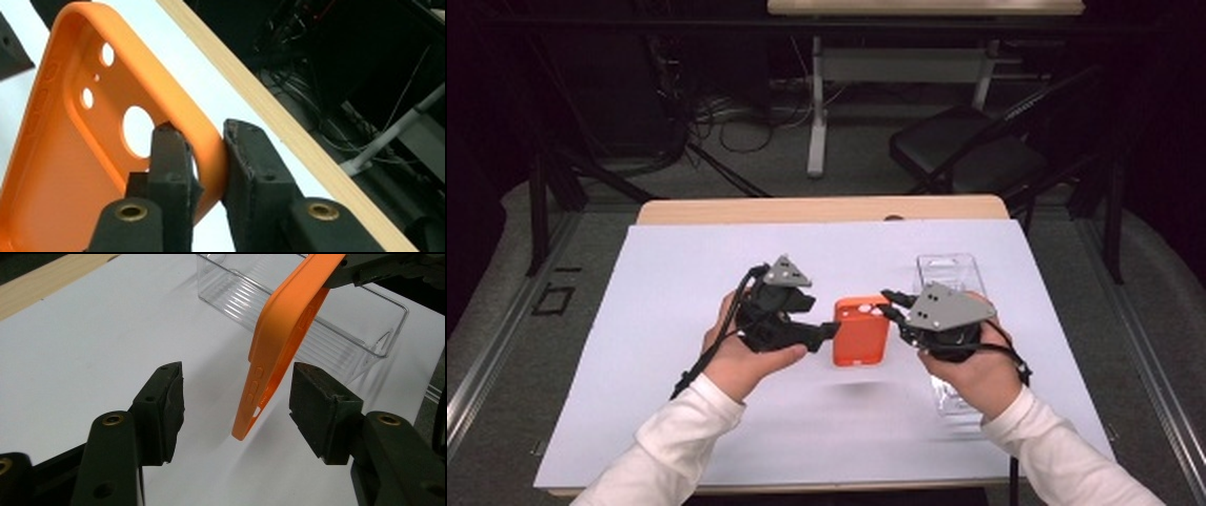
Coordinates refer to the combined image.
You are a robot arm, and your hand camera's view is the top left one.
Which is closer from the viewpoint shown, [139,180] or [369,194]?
[139,180]

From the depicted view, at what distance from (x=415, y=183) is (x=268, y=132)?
1773 millimetres

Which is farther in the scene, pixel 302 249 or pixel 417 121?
pixel 417 121

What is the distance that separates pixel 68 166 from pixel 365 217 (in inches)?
17.11

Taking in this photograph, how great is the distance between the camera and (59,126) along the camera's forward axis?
0.125m

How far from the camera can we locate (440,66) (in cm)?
169.3

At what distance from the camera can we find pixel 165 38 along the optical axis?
51.0 centimetres

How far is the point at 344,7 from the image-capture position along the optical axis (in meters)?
1.912

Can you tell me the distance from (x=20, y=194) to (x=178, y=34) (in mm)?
403

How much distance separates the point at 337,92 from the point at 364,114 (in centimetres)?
28.2

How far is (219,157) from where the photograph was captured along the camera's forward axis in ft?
0.293

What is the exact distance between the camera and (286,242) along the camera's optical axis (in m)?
0.073

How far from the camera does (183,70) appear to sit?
47.8 centimetres

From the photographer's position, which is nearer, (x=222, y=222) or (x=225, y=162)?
(x=225, y=162)

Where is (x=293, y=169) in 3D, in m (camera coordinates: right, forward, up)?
(0.078, 0.446, -0.049)

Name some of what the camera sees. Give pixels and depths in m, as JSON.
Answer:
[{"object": "orange phone case", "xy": [64, 157], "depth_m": 0.128}]

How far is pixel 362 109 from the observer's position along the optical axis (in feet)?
6.452

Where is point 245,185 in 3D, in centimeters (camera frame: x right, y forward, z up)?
(0.4, 7.6, -1.2)
